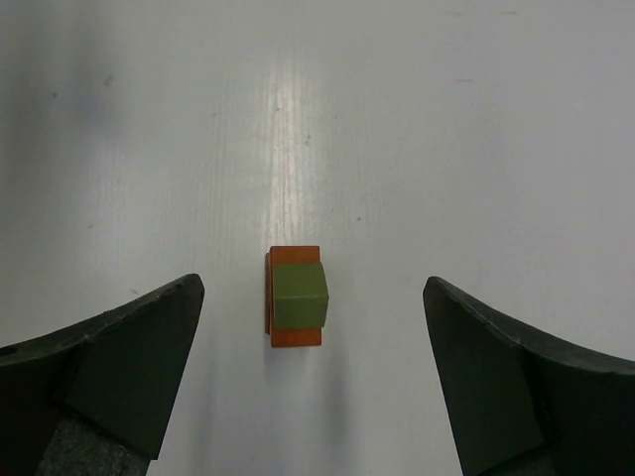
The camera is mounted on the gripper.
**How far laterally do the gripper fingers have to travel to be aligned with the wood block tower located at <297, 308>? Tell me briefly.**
Estimate: 0.4 in to the left.

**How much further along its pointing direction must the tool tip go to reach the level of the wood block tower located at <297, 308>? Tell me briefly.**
1.0 in.

